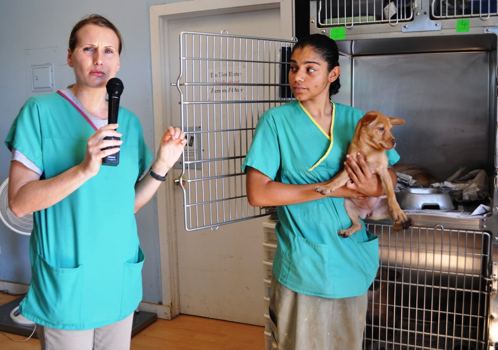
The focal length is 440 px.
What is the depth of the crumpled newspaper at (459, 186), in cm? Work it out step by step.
Edges: (430, 185), (488, 184)
Physical span ≈ 23.7 cm
Span in pixels = √((488 - 430)² + (185 - 184)²) = 58 px
Distance = focal length × physical span / span in pixels = 440 × 23.7 / 58 = 179.8 cm
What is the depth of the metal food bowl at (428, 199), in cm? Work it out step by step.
Edges: (396, 198), (451, 199)
Physical span ≈ 20.1 cm
Span in pixels = √((451 - 396)² + (199 - 198)²) = 55 px
Distance = focal length × physical span / span in pixels = 440 × 20.1 / 55 = 160.8 cm
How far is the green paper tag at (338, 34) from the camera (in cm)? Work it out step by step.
Edges: (329, 33), (345, 33)
Physical span ≈ 5.9 cm
Span in pixels = 345 - 329 = 16 px
Distance = focal length × physical span / span in pixels = 440 × 5.9 / 16 = 162.2 cm
